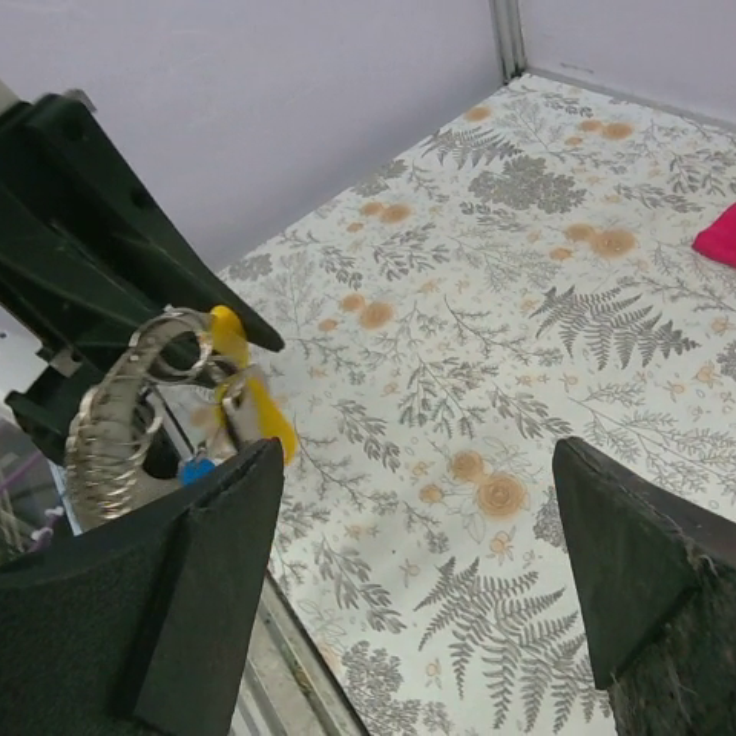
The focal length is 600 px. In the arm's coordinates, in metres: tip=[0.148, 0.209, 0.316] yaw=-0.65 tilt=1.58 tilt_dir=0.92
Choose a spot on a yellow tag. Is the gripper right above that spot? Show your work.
Yellow tag: at (227, 330)
Spot straight below the gripper: (548, 711)
Error right in the picture ≈ -0.080 m
Error up in the picture ≈ 0.077 m
Picture right, in the arm's axes = (cos(yaw), sin(yaw)) = (cos(-0.65), sin(-0.65)) = (0.796, -0.605)
Picture up, in the arm's axes = (-sin(yaw), cos(yaw)) = (0.605, 0.796)
Move = error right × picture right + error up × picture up = -0.080 × (0.796, -0.605) + 0.077 × (0.605, 0.796) = (-0.017, 0.110) m
New position = tip + move = (0.148, 0.209) + (-0.017, 0.110) = (0.131, 0.319) m
Length of the move = √((-0.017)² + 0.110²) = 0.111 m
Lined up (within 0.02 m)? 0.111 ≥ 0.02, so no
